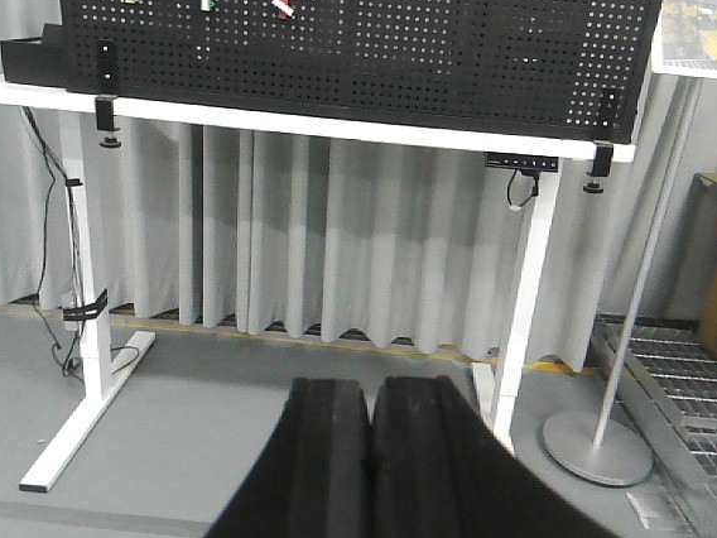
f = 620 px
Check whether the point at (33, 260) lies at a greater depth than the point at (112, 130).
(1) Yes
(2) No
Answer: 1
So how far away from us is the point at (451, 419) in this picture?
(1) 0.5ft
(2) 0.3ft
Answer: 2
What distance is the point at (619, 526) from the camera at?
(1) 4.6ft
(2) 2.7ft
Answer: 1
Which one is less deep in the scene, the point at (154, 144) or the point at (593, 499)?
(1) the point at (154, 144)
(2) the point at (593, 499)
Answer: 2
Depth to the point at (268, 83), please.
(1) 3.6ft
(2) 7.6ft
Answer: 1
